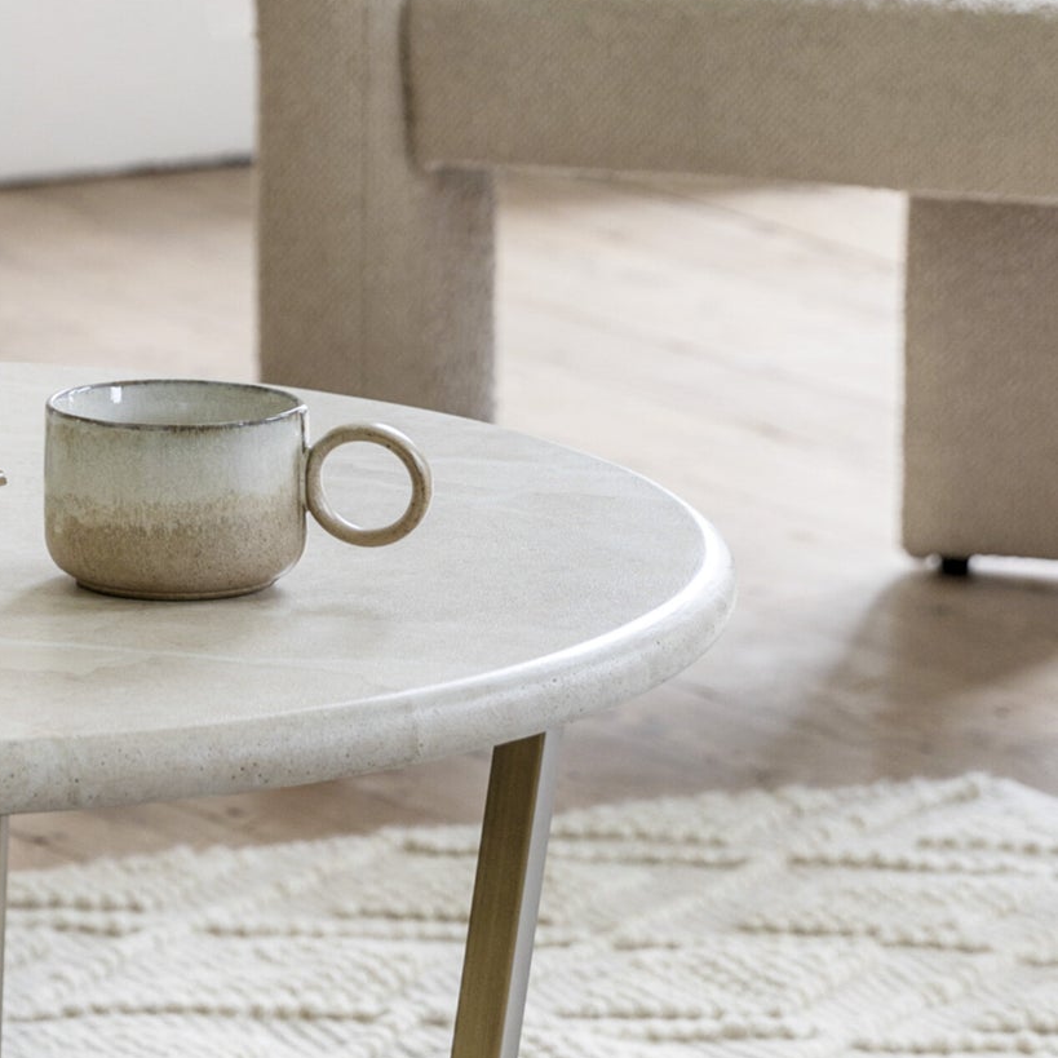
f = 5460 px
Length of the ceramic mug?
0.4 feet

